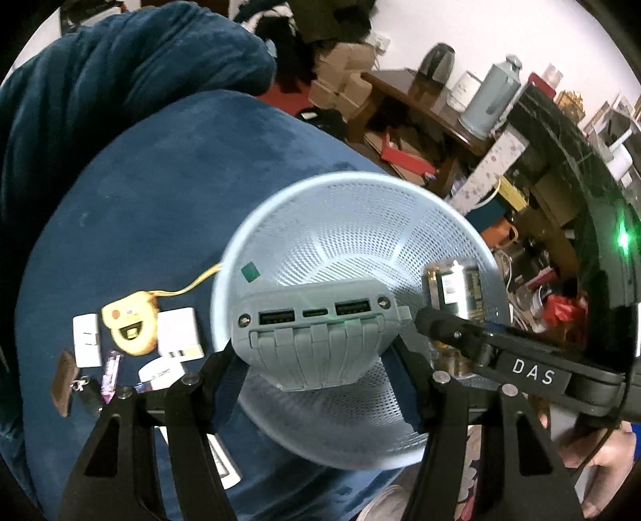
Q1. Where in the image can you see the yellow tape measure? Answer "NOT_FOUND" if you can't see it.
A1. (130, 329)

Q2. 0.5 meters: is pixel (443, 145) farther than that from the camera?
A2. yes

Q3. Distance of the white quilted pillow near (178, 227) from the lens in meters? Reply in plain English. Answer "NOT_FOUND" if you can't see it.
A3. NOT_FOUND

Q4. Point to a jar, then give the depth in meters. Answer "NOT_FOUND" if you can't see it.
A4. (457, 285), 0.146 meters

